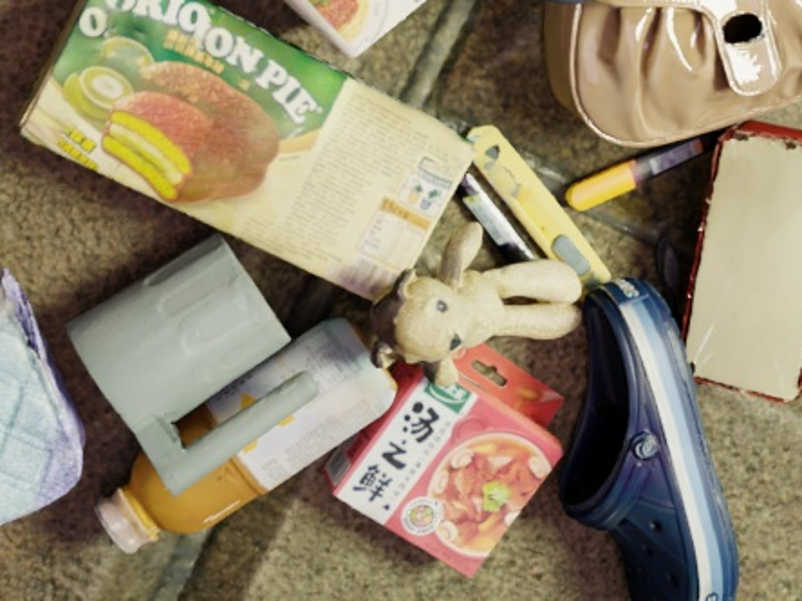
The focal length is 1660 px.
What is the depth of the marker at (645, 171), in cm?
106.6
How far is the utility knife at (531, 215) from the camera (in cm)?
105.4
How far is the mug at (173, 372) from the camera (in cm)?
96.1
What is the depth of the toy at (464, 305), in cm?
99.5
